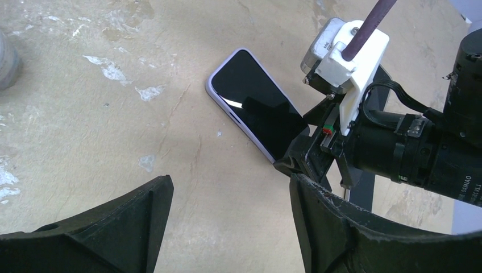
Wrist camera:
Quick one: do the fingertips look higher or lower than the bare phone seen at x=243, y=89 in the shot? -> Lower.
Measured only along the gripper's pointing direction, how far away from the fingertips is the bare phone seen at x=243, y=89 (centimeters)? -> Approx. 15.6 cm.
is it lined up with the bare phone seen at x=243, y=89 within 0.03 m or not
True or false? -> false
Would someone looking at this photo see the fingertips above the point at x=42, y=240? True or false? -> True.
